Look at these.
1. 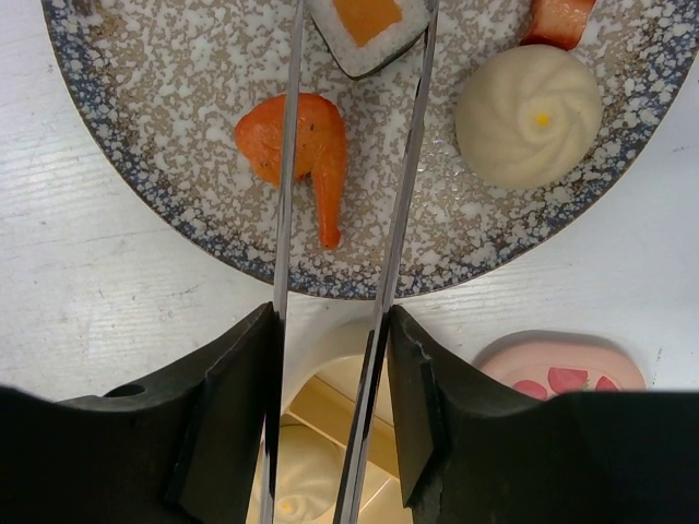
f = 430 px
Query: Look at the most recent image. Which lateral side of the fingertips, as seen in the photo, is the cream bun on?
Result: Right.
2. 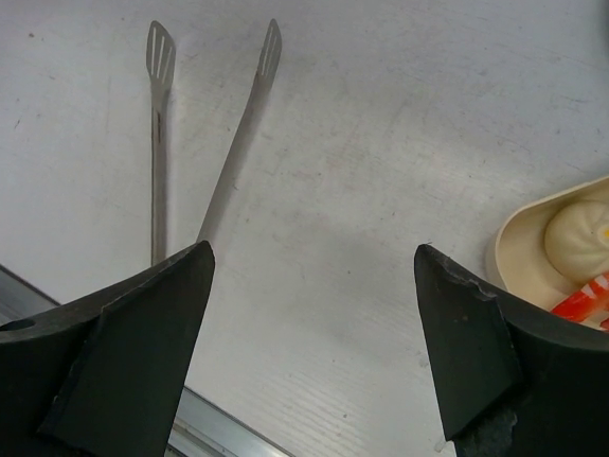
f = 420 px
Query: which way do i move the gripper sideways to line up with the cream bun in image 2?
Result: Right.
